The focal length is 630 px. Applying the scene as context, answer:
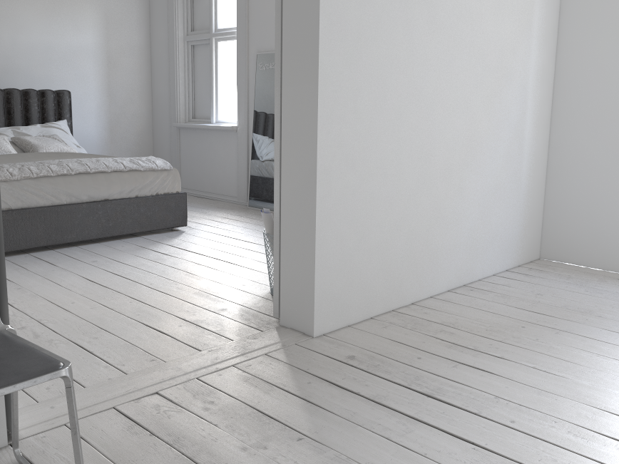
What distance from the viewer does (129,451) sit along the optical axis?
1.91 meters

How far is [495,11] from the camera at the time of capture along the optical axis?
11.8 feet

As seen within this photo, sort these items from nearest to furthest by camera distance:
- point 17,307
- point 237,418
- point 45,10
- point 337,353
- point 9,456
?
point 9,456, point 237,418, point 337,353, point 17,307, point 45,10

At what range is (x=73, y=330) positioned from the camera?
2.91 m

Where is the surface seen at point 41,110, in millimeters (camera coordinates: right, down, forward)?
(-2683, -1218, 6264)

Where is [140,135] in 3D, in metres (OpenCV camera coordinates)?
(-2.05, -1.17, 7.65)

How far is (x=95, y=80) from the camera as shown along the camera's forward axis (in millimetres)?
7128

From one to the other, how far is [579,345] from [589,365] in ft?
0.77

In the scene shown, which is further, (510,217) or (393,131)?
(510,217)

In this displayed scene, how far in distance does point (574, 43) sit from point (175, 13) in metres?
4.58

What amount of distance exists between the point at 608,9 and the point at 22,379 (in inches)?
157

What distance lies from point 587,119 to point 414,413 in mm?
2776

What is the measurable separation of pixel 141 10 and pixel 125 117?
127cm

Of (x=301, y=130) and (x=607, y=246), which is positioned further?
(x=607, y=246)

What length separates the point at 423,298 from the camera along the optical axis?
348 centimetres

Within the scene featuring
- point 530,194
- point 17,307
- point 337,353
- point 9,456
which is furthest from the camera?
point 530,194

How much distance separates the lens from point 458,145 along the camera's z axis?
3.50m

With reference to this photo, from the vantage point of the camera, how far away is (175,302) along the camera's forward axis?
334 centimetres

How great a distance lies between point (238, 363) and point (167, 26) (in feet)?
18.5

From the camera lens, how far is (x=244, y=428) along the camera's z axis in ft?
6.75

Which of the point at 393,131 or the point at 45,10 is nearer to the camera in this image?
the point at 393,131

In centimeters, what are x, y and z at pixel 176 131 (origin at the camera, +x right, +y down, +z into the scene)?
(-156, -118, 736)

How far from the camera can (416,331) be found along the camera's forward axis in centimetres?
298
